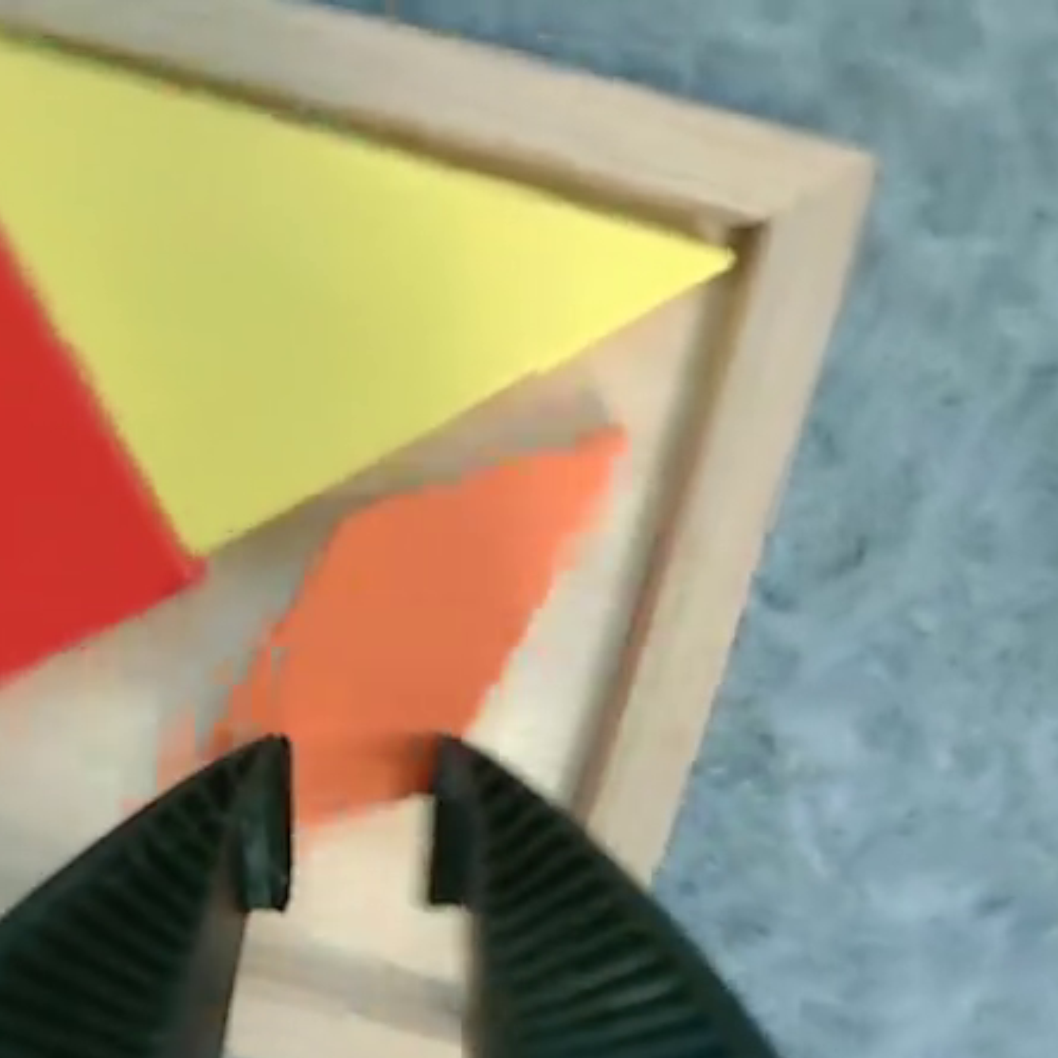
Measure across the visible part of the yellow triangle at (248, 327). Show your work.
Actual span ~ 4.7 cm
Endpoints: (185, 542), (308, 128)
Apparent span = sqrt((308 - 185)**2 + (542 - 128)**2) = 432 px
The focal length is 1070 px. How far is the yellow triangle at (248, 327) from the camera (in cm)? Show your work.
Depth = focal length * actual span / apparent span = 1070 * 4.7 / 432 = 11.6 cm
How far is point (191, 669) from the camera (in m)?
0.130
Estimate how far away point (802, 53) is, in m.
0.122
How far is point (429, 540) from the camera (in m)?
0.124
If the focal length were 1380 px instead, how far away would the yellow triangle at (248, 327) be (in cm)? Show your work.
Depth = focal length * actual span / apparent span = 1380 * 4.7 / 432 = 15.0 cm
